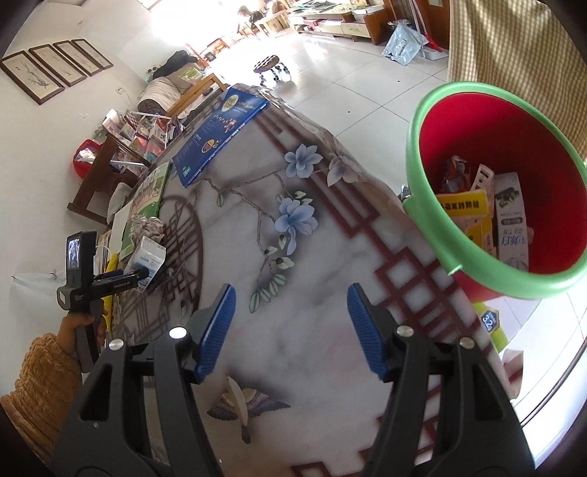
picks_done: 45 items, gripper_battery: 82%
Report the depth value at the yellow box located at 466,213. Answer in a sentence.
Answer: Measured from the camera, the yellow box located at 466,213 is 0.190 m away.
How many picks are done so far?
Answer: 45 items
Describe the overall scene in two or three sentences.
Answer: A table with a floral-patterned cover fills the middle of a tiled room, with a long blue box and a few other items toward its far end. A green-rimmed container with a red inside holds several packages on the right. On the left, someone in a brown knitted sleeve is holding a black gripper device.
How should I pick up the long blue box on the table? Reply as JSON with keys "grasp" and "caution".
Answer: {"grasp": "close the jaws across its narrow width, near the middle", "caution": "squeeze gently so the box isn't crushed"}
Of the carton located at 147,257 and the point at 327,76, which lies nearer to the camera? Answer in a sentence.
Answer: Between the carton located at 147,257 and the point at 327,76, the one closer to the camera is the carton located at 147,257.
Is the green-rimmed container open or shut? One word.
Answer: Open
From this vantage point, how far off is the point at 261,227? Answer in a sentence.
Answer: Relative to the camera, the point at 261,227 sits at a depth of 0.293 m.
